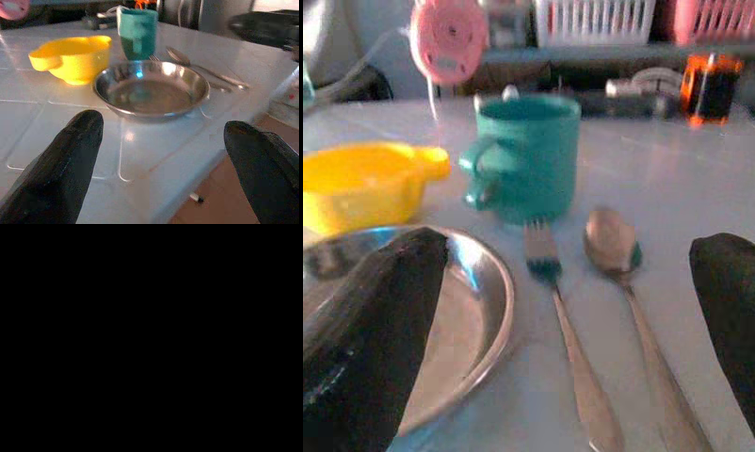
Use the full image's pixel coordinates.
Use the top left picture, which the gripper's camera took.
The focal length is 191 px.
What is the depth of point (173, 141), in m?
0.217
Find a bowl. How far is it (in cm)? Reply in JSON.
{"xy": [72, 56], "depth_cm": 27.1}
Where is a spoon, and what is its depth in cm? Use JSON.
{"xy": [178, 55], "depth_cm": 40.6}
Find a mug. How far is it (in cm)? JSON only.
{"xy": [136, 32], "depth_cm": 35.2}
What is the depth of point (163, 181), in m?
0.173
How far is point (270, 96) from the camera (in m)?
0.309
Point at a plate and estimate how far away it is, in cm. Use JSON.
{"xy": [152, 91], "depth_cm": 30.3}
